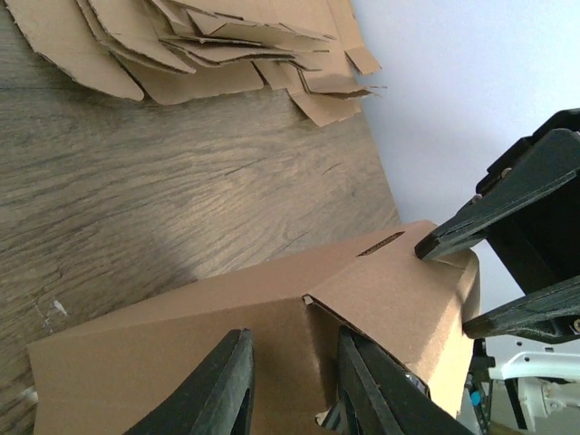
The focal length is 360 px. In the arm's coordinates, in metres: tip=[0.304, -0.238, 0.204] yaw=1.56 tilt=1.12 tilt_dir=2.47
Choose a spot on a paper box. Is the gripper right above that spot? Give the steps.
Paper box: at (103, 372)
Spot straight below the gripper: (280, 350)
Error right in the image ≈ 0.000 m
Error up in the image ≈ -0.008 m
Image right, in the arm's axes = (cos(yaw), sin(yaw)) = (cos(1.56), sin(1.56)) = (0.011, 1.000)
Image up, in the arm's axes = (-sin(yaw), cos(yaw)) = (-1.000, 0.011)
Move = error right × image right + error up × image up = 0.000 × (0.011, 1.000) + (-0.008) × (-1.000, 0.011) = (0.008, 0.000) m
New position = tip + move = (0.304, -0.238) + (0.008, 0.000) = (0.312, -0.238) m
Length of the move = √(0.008² + 0.000²) = 0.008 m
Lined up (within 0.02 m)? 0.008 < 0.02, so yes
